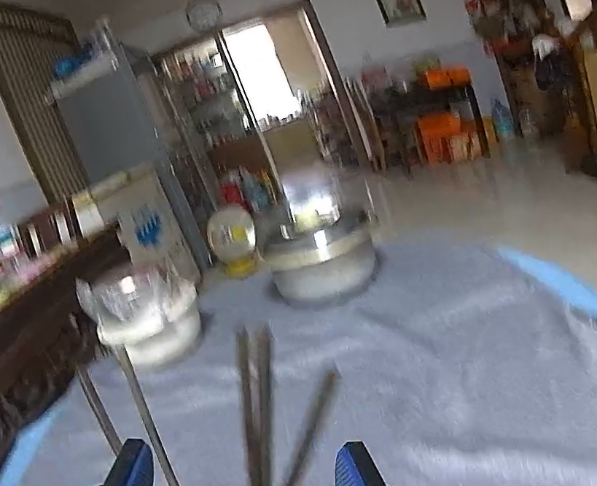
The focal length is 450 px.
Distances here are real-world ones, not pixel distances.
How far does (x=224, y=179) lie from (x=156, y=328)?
400.0 cm

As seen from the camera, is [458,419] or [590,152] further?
[590,152]

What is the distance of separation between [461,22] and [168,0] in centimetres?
315.8

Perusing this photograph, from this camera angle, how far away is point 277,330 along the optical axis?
0.68 meters

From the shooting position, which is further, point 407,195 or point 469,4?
point 469,4

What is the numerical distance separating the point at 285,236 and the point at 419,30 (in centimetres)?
462.0

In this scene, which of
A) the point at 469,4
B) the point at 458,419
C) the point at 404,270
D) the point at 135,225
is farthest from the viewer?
the point at 469,4

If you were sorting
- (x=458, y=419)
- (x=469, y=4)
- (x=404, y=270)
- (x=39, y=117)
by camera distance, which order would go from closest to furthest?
(x=458, y=419) → (x=404, y=270) → (x=39, y=117) → (x=469, y=4)

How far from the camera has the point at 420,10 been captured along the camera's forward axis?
14.365 feet

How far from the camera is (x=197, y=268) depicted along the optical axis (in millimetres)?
3011

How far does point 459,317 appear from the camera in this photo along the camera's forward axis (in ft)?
1.81

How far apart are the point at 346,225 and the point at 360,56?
4.40 m

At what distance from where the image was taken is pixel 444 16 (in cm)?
438.6

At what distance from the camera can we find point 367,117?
4690 mm

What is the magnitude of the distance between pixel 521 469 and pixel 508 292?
308 millimetres

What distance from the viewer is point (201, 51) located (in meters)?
4.57

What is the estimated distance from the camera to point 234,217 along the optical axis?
2.90 m

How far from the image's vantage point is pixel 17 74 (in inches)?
99.50

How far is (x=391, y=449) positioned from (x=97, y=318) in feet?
1.68

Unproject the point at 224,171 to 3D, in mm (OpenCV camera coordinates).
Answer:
(-771, -777, 4757)

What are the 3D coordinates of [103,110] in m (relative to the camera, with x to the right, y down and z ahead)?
(-1.350, -1.006, 2.918)

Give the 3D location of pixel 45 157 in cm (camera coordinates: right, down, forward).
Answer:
(-164.6, -64.5, 262.7)
